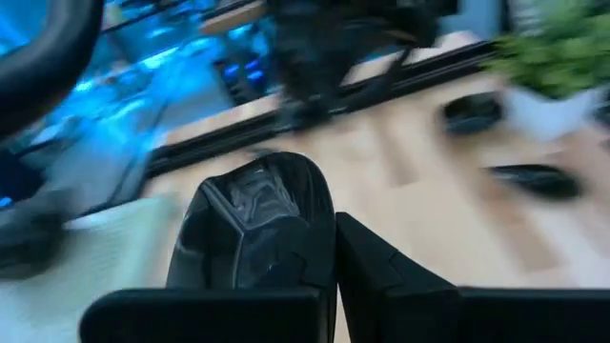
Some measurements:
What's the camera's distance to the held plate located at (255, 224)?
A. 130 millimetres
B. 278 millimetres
A
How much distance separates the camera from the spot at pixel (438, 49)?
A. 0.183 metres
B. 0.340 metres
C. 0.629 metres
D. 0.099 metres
C
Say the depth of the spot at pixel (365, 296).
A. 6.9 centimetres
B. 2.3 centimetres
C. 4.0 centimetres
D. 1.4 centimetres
A
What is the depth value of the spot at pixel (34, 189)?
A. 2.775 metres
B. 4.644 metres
A
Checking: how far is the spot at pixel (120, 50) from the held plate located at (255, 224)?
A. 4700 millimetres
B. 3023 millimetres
A
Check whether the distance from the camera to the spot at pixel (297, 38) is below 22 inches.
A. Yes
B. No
A
